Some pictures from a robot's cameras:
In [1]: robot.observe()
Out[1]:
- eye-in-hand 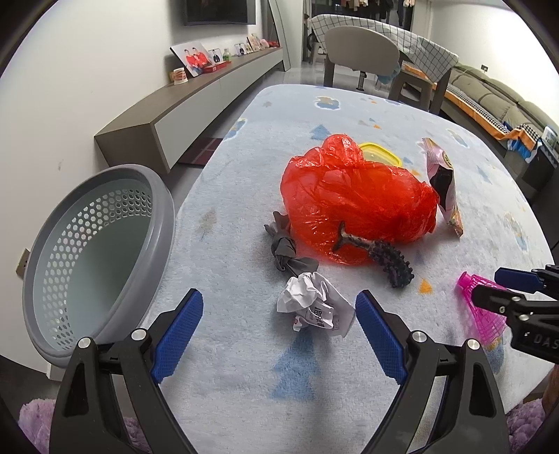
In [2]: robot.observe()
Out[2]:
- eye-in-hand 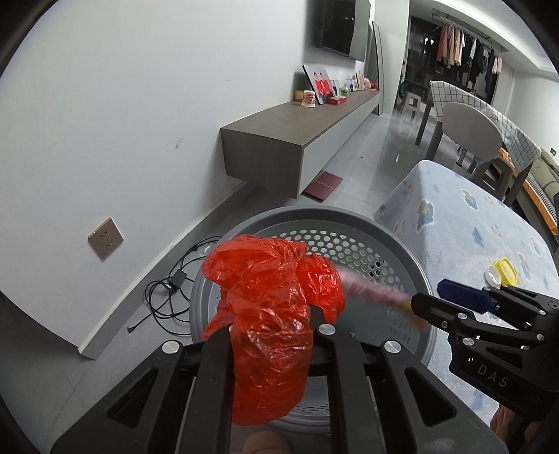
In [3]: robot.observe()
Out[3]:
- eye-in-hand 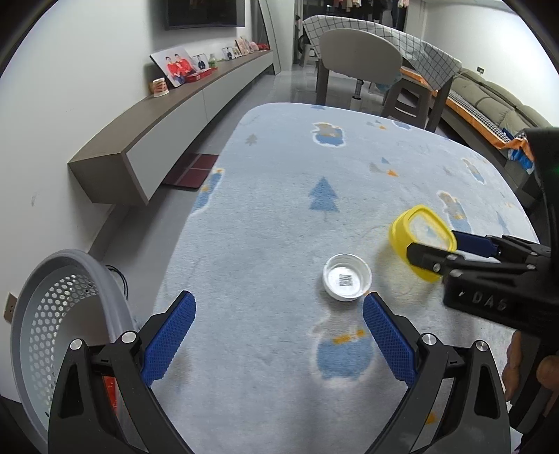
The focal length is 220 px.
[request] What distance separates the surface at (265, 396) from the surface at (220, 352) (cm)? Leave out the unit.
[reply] 4.6
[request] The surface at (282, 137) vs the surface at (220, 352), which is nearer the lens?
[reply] surface at (220, 352)
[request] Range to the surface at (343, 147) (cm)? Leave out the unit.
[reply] 29.7
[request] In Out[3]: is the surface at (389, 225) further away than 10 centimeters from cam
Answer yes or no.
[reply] Yes.
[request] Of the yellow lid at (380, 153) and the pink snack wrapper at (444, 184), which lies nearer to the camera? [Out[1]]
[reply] pink snack wrapper
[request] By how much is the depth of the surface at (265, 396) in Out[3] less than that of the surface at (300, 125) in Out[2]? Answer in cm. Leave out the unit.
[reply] 59.2
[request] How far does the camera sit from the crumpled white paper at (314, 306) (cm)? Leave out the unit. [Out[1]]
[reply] 12.2
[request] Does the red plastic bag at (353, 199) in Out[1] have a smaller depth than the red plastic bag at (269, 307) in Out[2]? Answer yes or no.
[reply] No.
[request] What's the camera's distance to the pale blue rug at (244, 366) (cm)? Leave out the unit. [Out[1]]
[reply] 12.1
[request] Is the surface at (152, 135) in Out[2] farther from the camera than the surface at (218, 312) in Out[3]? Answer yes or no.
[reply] Yes.
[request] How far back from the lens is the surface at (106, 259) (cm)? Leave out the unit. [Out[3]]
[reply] 65.1
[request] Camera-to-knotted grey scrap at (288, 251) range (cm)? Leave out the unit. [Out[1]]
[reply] 15.4
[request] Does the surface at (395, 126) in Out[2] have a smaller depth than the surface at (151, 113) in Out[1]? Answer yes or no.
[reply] No.
